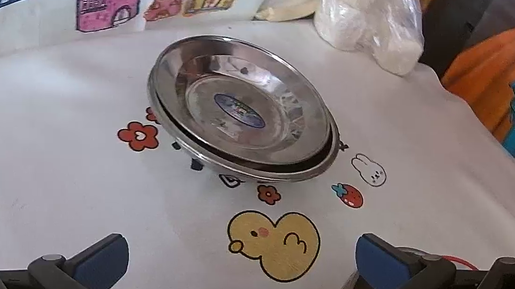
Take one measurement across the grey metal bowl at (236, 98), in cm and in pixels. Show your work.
True size ~ 15.9 cm
Edge pixels: (155, 63), (329, 137)
Apparent size = sqrt((329 - 155)**2 + (137 - 63)**2) = 189 px
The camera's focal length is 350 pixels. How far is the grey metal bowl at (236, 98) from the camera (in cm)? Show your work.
Depth = focal length * true size / apparent size = 350 * 15.9 / 189 = 29.4 cm
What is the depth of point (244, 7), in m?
0.463
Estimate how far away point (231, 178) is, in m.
0.266
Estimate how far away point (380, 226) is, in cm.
28.7
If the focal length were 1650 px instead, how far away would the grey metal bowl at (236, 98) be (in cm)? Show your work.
Depth = focal length * true size / apparent size = 1650 * 15.9 / 189 = 138.8 cm
